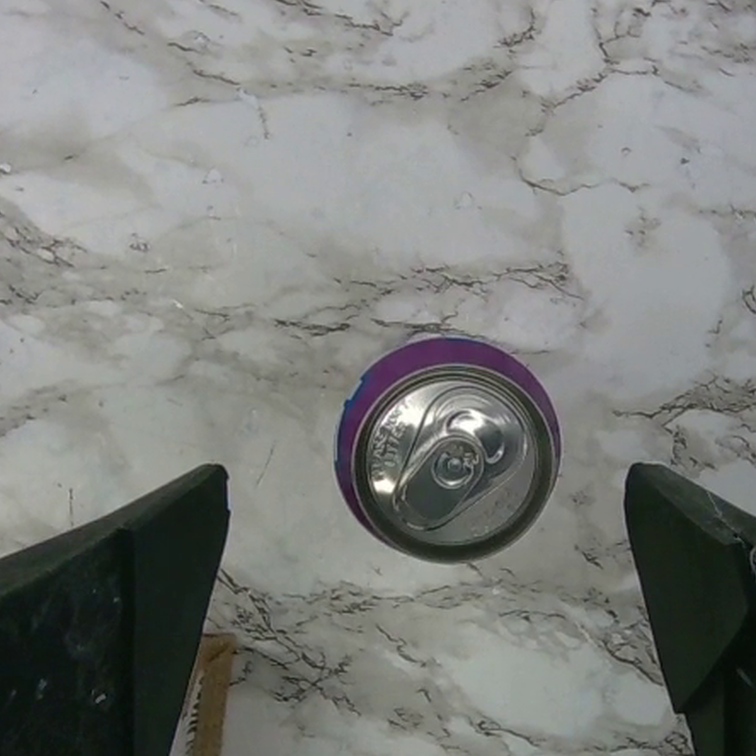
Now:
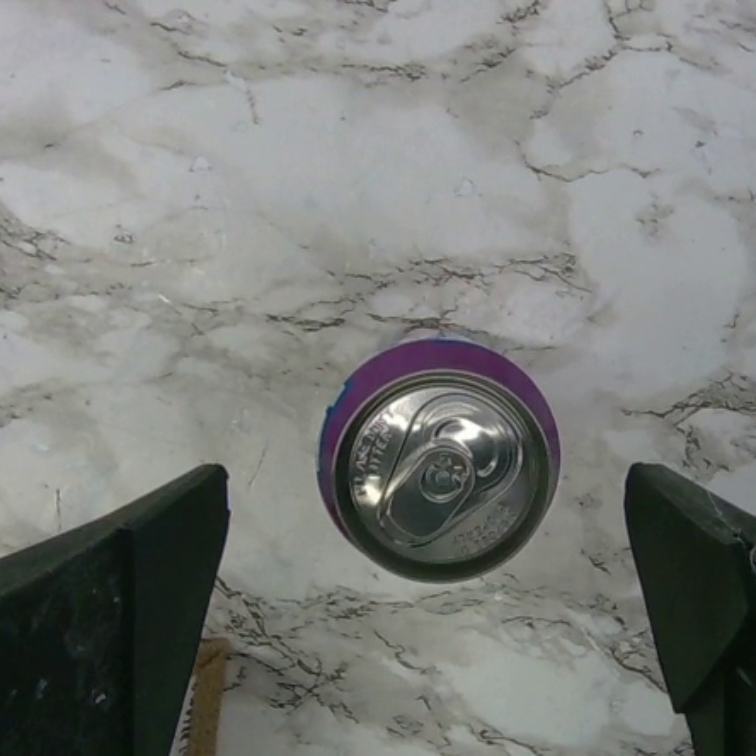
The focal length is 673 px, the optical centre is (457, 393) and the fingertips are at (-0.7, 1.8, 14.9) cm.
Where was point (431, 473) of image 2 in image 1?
[443, 460]
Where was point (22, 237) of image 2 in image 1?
[41, 244]
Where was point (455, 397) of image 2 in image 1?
[466, 390]
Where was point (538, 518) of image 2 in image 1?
[540, 507]
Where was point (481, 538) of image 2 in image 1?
[489, 522]
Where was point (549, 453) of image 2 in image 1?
[552, 444]
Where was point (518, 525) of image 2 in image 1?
[522, 511]
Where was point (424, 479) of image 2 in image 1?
[437, 466]
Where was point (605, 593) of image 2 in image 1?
[598, 587]
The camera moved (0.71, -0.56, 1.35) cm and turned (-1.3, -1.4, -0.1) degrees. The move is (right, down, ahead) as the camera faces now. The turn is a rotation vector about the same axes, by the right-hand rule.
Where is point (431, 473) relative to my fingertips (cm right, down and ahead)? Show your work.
Match in image 1: (443, 460)
Lens distortion: small
Without the rotation = (443, 460) rotated by (1.3, 1.4, 0.1) degrees = (459, 445)
Shift in x = 459 - 431 = 28 px
Pixels from centre = 459 - 457 = 2 px
Depth = (focal length × move right - pixels from centre × move ahead) / shift = (673 × 0.71 - 2 × 1.35) / 28 = (477.83 - 2.7) / 28 = 475.13 / 28 = 17.0 cm
Right of the camera = (x - centre x) × depth / focal length = (431 - 457) × 17.0 / 673 = -0.7 cm
Down from the camera = (y - centre y) × depth / focal length = (473 - 393) × 17.0 / 673 = 2.0 cm
From the fingertips = (right, down, depth) - fingertips = (-0.7, 2.0, 17.0) - (-0.7, 1.8, 14.9) = (0.0, 0.2, 2.1) cm
Would the fingertips close on that exact spot? maybe
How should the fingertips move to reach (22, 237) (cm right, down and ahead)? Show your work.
Match in image 1: (41, 244)
Lens distortion: small
Without the rotation = (41, 244) rotated by (1.3, 1.4, 0.1) degrees = (62, 229)
Shift in x = 62 - 22 = 40 px
Pixels from centre = 62 - 457 = -395 px
Depth = (focal length × move right - pixels from centre × move ahead) / shift = (673 × 0.71 - (-395) × 1.35) / 40 = (477.83 - (-533.25)) / 40 = 1011.08 / 40 = 25.3 cm
Right of the camera ≈ -16.6 cm
Down from the camera ≈ -5.9 cm
From the fingertips = (right, down, depth) - fingertips = (-16.6, -5.9, 25.3) - (-0.7, 1.8, 14.9) = (-15.9, -7.7, 10.4) cm
Would the fingertips close on that exact spot? no
